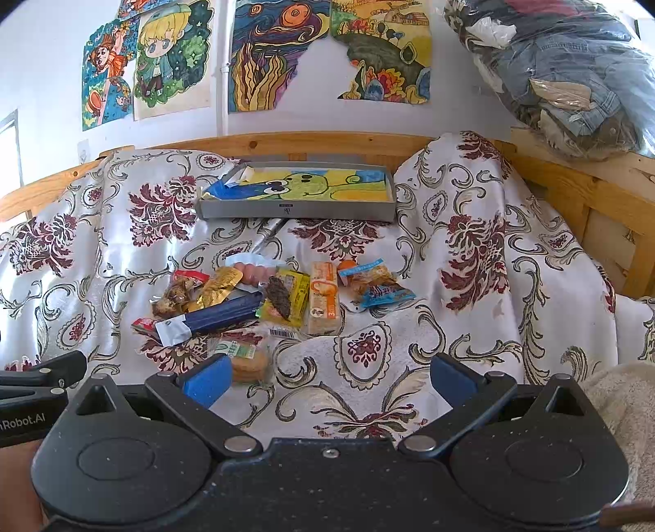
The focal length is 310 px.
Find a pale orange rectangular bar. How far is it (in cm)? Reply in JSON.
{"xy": [324, 299], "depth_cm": 35.6}
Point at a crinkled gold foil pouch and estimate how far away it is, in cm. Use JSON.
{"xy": [217, 287], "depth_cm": 39.9}
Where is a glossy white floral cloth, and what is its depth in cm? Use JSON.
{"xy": [470, 254], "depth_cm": 38.2}
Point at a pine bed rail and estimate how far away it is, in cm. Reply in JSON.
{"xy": [327, 141], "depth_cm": 68.2}
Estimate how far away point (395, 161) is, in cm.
69.5
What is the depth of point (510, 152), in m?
0.643
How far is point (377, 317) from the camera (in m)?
0.353
